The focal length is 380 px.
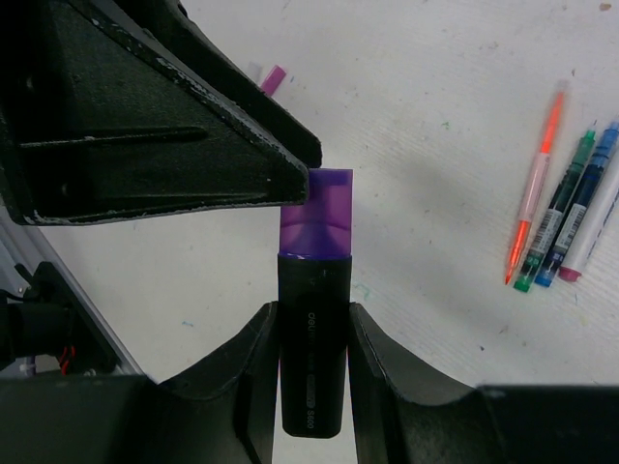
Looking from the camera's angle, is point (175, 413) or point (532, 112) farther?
point (532, 112)

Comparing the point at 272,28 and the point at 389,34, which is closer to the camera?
the point at 389,34

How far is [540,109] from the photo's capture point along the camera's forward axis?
10.45 inches

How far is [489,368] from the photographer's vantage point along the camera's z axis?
263mm

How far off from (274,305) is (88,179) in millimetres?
71

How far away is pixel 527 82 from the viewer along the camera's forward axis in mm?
271

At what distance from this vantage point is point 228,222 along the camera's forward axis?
1.258 ft

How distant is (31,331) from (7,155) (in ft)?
1.366

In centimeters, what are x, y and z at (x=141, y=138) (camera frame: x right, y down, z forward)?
(-5.0, -2.9, 10.9)

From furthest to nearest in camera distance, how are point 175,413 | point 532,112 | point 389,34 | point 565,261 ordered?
point 389,34
point 532,112
point 565,261
point 175,413

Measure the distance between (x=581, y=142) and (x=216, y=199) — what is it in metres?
0.248

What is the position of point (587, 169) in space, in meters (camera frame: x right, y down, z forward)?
(0.175, -0.044, 0.244)

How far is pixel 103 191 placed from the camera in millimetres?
115

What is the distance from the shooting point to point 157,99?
0.343ft

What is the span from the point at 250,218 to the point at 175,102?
0.881 ft

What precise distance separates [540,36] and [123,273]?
0.469 meters

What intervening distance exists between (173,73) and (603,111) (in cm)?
27.4

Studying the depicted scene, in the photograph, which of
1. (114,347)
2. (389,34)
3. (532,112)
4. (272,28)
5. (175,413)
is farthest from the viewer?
(114,347)

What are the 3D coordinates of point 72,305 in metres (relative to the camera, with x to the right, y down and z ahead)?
(-0.307, 0.085, 0.472)

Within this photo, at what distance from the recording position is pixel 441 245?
0.941ft

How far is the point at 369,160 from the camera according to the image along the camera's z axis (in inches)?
12.63

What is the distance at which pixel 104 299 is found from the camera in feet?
1.505

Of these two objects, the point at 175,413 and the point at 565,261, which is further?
the point at 565,261
